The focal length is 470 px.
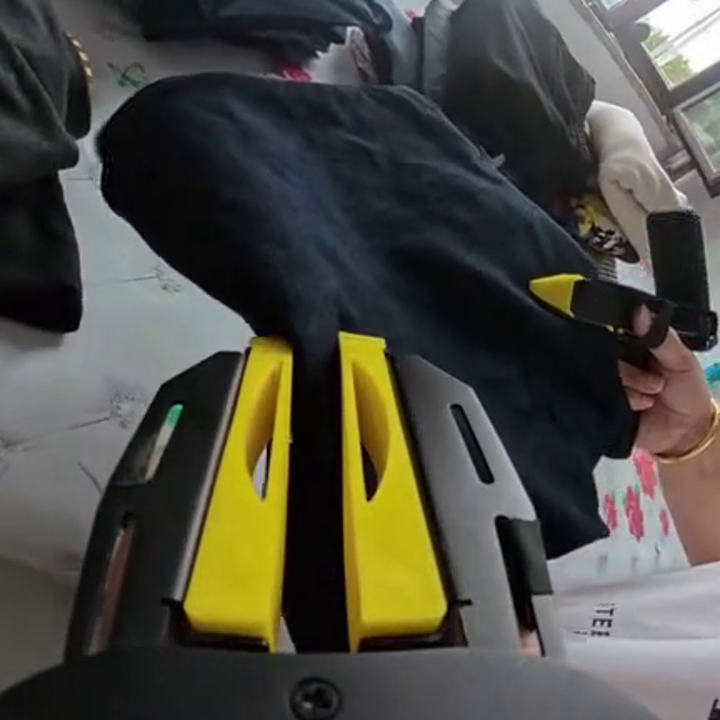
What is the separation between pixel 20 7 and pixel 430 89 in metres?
0.581

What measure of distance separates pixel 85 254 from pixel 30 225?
5.6cm

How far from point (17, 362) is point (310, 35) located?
24.37 inches

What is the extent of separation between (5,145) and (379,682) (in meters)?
0.352

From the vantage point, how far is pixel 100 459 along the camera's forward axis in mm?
309

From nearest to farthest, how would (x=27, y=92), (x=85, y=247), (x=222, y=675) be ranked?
(x=222, y=675) → (x=27, y=92) → (x=85, y=247)

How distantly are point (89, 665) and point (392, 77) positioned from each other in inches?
31.73

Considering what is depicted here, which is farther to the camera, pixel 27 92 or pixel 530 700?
pixel 27 92

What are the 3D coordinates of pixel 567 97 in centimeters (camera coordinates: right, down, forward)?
(37.8, -46.0, 71.4)

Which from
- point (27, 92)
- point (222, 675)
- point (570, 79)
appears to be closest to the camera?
point (222, 675)

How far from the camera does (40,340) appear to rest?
0.990 feet

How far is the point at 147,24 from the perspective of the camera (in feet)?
1.401

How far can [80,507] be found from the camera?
0.288 m

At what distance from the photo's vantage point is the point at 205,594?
6.3 centimetres

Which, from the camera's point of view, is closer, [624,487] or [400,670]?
[400,670]

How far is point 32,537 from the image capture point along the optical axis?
263 millimetres

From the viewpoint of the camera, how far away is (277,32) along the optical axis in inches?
22.14

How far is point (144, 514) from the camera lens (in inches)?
2.84

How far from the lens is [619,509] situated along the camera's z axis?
2.934 ft

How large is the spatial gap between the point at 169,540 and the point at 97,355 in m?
0.318

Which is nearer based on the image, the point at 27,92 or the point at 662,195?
the point at 27,92

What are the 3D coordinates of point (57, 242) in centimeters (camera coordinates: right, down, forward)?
(-23.3, -8.9, 30.8)

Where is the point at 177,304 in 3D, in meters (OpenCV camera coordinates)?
(-0.162, -0.049, 0.396)
